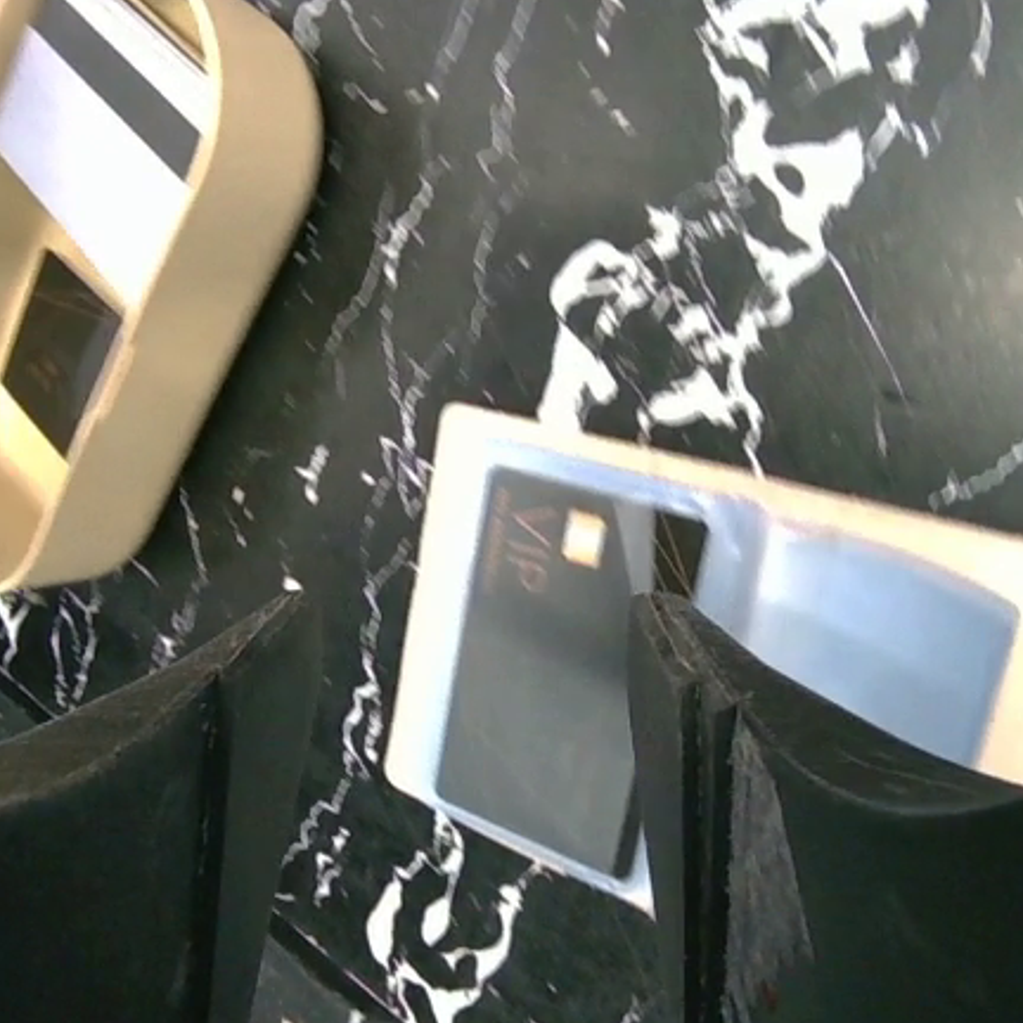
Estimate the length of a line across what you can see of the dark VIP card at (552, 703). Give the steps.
Physical size ≈ 8.3 cm
Edge pixels: (522, 834), (601, 495)
Size in pixels = √((601 − 522)² + (834 − 495)²) = 348 px
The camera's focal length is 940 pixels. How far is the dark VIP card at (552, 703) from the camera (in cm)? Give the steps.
Distance = focal length × physical size / size in pixels = 940 × 8.3 / 348 = 22.4 cm
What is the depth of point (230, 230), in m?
0.23
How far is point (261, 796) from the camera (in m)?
0.11
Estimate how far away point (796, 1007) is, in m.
0.07
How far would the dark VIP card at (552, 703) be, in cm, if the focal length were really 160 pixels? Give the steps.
Distance = focal length × physical size / size in pixels = 160 × 8.3 / 348 = 3.8 cm
